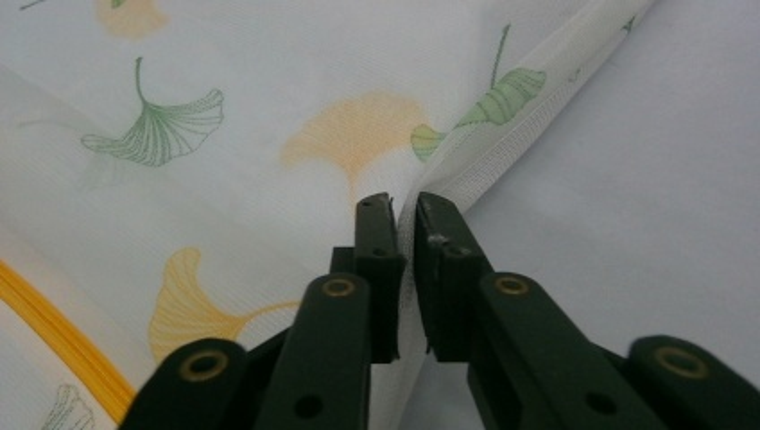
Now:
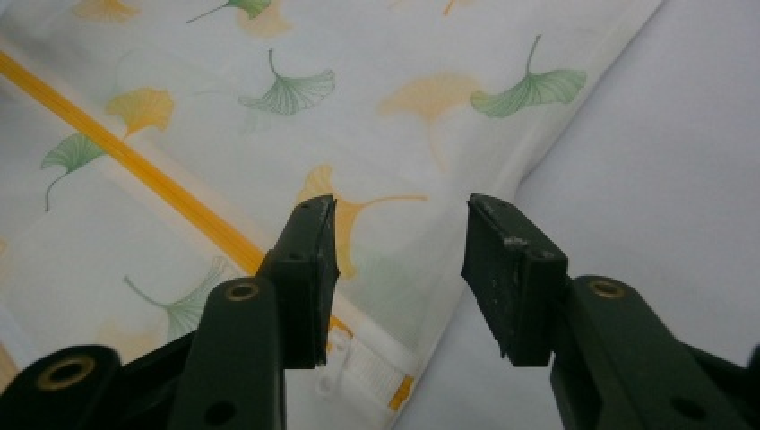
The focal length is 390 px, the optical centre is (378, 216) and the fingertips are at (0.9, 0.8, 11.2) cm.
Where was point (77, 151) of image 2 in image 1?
out of view
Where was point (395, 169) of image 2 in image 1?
[298, 255]
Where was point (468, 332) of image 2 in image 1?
out of view
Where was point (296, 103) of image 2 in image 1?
[168, 146]
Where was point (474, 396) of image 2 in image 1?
out of view
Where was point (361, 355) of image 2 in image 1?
out of view
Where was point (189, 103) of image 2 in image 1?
[10, 139]
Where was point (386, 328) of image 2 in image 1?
out of view
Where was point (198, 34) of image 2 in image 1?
[36, 31]
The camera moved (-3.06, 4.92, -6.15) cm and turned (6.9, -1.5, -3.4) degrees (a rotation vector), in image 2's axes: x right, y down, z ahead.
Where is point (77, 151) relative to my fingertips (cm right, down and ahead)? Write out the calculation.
Match in image 1: out of view, so can't triangulate
Depth by eye: about 23.3 cm
Right of the camera = (x - centre x) * depth / focal length = (77 - 378) * 23.3 / 390 = -18.0 cm
Down from the camera = (y - centre y) * depth / focal length = (151 - 216) * 23.3 / 390 = -3.9 cm
Offset = (right, down, depth) - fingertips = (-18.0, -3.9, 23.3) - (0.9, 0.8, 11.2) = (-18.9, -4.7, 12.1) cm
If I closed now, would that point be between the fingertips? no
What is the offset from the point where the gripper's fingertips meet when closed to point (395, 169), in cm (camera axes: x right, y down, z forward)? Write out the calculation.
Match in image 1: (298, 255)
Lens distortion: small
With the camera's turn undone = (298, 255) rotated by (-6.9, 1.5, 3.4) degrees = (304, 298)
Parallax in y = 298 - 169 = 129 px
Pixels from centre = 298 - 216 = 82 px
Depth = (focal length * move down - pixels from centre * move ahead) / parallax = (390 * 4.92 - 82 * (-6.15)) / 129 = (1918.8 - (-504.3)) / 129 = 2423.1 / 129 = 18.8 cm
Right of the camera = (x - centre x) * depth / focal length = (395 - 378) * 18.8 / 390 = 0.8 cm
Down from the camera = (y - centre y) * depth / focal length = (169 - 216) * 18.8 / 390 = -2.3 cm
Offset = (right, down, depth) - fingertips = (0.8, -2.3, 18.8) - (0.9, 0.8, 11.2) = (-0.1, -3.1, 7.6) cm
If I closed now, would that point be between the fingertips? no
